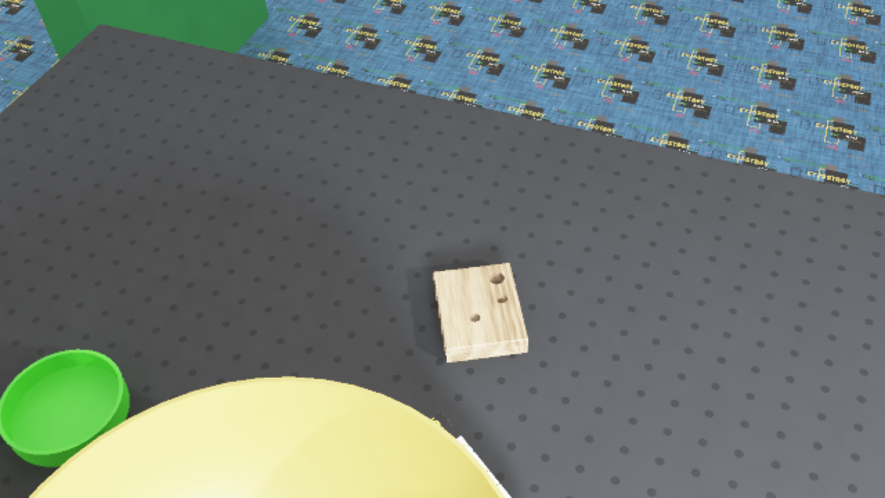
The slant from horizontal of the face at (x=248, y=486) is 57°.
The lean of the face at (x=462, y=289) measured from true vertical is 90°.
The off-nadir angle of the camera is 42°.
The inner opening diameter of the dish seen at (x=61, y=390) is 0.070 metres.
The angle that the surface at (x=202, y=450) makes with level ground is 77°.
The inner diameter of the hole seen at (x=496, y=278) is 0.011 metres.
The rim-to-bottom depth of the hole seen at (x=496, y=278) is 0.011 metres.
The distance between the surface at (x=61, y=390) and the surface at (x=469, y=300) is 0.263 metres.
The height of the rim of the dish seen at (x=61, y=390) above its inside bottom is 0.013 metres.
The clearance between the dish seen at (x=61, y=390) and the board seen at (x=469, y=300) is 0.198 metres.
